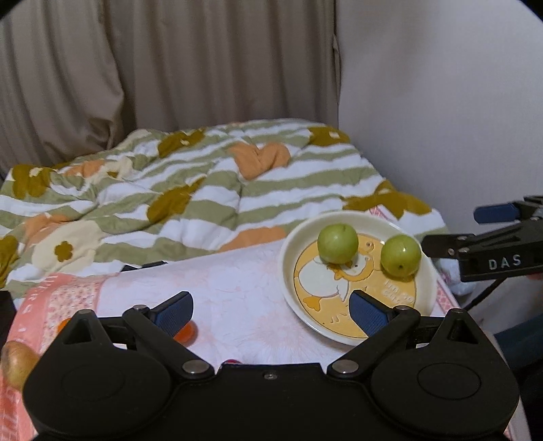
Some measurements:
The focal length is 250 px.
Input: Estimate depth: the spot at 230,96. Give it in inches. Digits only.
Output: 46.3
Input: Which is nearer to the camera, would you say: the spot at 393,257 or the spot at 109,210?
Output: spot at 393,257
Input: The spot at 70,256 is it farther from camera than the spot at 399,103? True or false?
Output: false
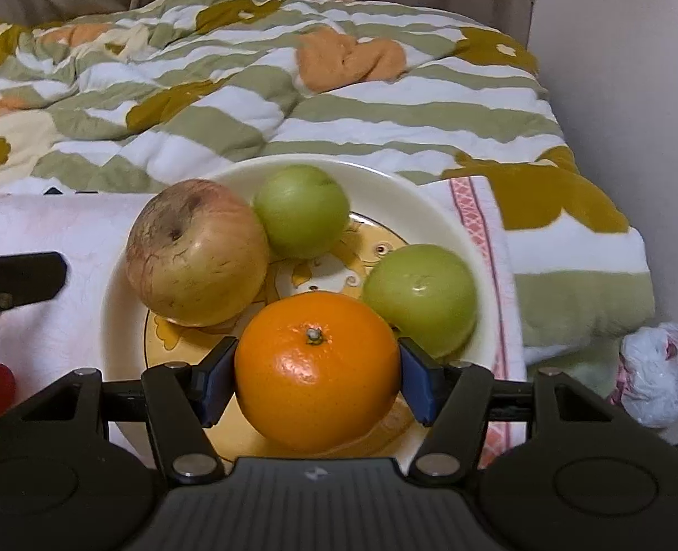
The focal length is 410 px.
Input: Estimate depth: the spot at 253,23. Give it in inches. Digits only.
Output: 34.0
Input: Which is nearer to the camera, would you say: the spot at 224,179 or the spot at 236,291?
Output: spot at 236,291
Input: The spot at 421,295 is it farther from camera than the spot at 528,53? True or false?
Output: false
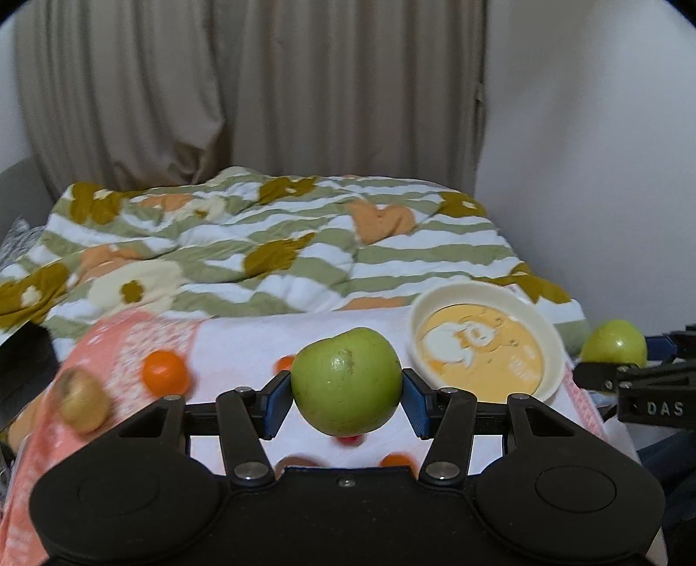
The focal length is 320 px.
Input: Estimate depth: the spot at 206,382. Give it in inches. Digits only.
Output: 13.0
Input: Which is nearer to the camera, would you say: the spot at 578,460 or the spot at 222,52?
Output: spot at 578,460
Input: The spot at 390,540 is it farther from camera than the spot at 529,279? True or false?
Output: false
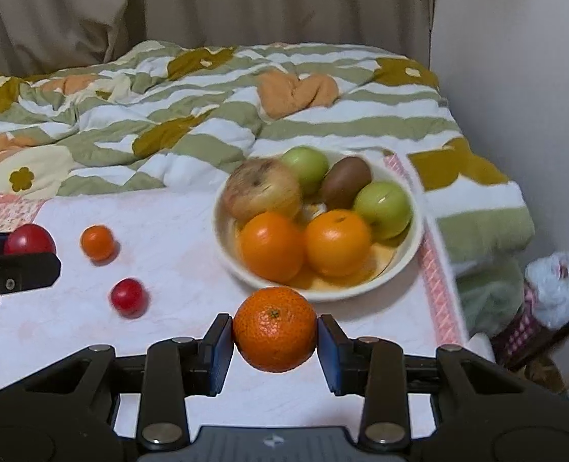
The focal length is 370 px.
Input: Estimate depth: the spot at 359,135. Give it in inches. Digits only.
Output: 32.3
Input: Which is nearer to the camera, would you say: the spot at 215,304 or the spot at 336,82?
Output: spot at 215,304
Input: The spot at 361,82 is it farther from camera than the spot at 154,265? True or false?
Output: true
